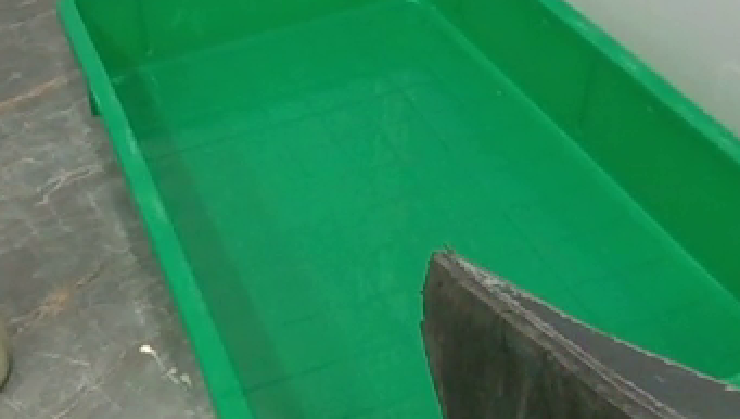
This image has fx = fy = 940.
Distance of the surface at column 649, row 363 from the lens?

0.11 meters.

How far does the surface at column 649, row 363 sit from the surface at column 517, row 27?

0.45 meters.

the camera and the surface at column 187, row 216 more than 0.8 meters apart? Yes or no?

No.

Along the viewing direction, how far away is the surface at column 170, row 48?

0.57 meters.

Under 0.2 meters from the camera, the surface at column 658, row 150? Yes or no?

No.

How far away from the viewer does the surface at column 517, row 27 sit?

0.54 meters.

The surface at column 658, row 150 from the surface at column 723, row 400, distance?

0.38 meters.

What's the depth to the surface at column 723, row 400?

0.10 meters.

